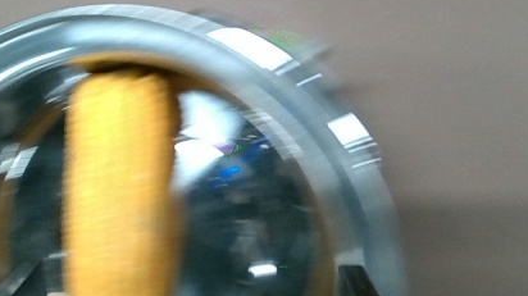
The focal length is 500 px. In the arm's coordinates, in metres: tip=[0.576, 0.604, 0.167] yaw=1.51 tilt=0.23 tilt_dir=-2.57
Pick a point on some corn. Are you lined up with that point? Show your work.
Corn: at (121, 115)
Going straight down, the gripper lands at: (237, 215)
Gap right in the image: about -0.039 m
Gap up in the image: about 0.055 m
Image right, in the arm's axes = (cos(yaw), sin(yaw)) = (cos(1.51), sin(1.51)) = (0.061, 0.998)
Image up, in the arm's axes = (-sin(yaw), cos(yaw)) = (-0.998, 0.061)
Move = gap right * image right + gap up * image up = -0.039 * (0.061, 0.998) + 0.055 * (-0.998, 0.061) = (-0.057, -0.036) m
Target = tip + move = (0.576, 0.604) + (-0.057, -0.036) = (0.519, 0.568) m
Distance to move = sqrt((-0.057)^2 + (-0.036)^2) = 0.067 m
Lined up (within 0.02 m)? 0.067 >= 0.02, so no
